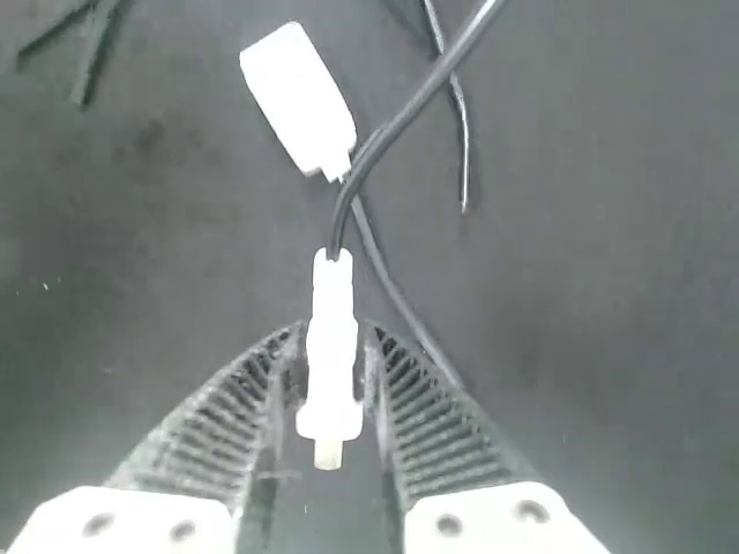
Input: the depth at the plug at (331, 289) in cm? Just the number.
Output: 13
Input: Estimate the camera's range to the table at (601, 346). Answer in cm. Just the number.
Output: 24
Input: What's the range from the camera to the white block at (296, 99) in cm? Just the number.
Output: 21
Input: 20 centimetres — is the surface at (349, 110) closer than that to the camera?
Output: no
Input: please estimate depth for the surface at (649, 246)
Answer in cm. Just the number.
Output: 25
